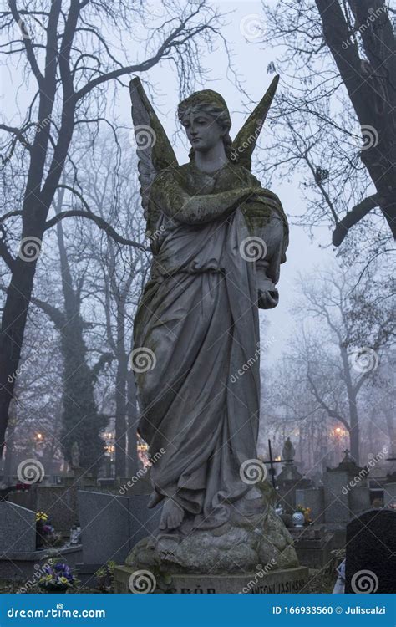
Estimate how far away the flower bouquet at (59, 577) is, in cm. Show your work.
Edges: (37, 581), (77, 581)
Actual size ≈ 32.1 cm
Apparent size = 77 - 37 = 40 px
Focal length ≈ 800 px
Depth = focal length · actual size / apparent size = 800 · 32.1 / 40 = 642.0 cm
